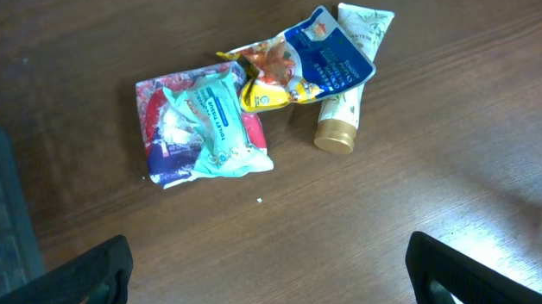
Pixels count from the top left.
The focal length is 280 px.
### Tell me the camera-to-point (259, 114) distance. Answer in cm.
37.4 centimetres

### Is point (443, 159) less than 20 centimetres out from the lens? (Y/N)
N

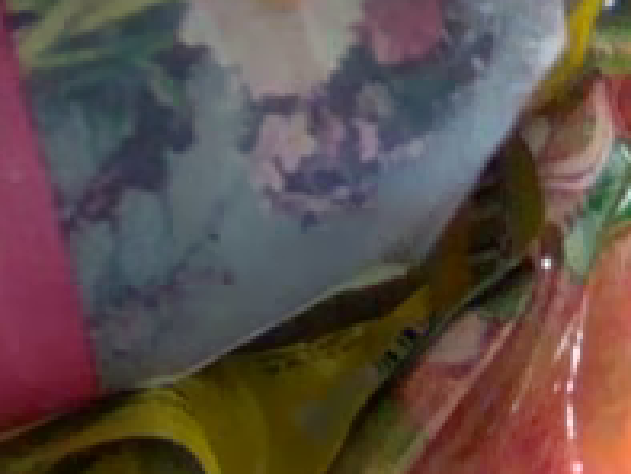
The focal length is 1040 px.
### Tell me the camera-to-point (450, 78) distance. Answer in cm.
7.0 centimetres

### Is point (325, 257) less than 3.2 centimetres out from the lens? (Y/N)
N

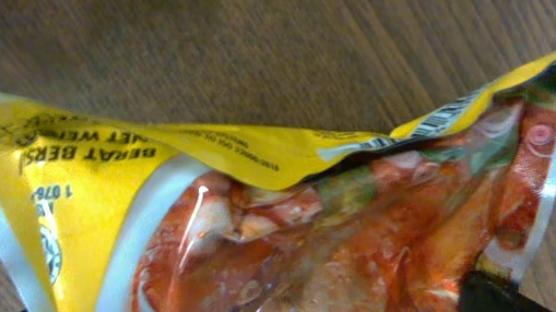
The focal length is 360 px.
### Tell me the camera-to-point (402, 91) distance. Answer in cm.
10.2 centimetres

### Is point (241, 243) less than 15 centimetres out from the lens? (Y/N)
Y

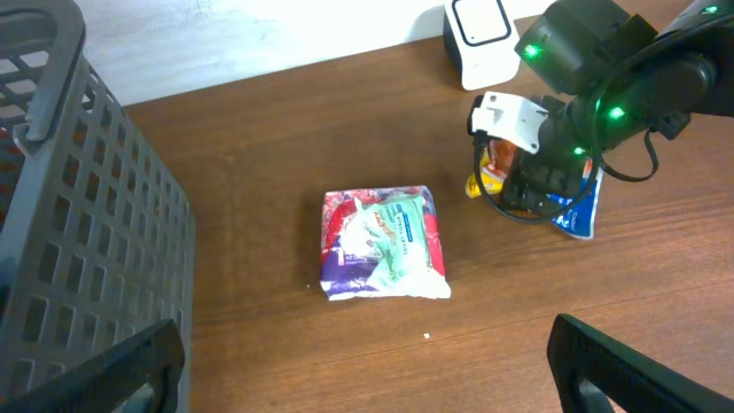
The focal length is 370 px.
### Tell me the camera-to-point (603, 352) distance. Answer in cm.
7.5 centimetres

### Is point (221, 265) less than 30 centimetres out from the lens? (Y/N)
N

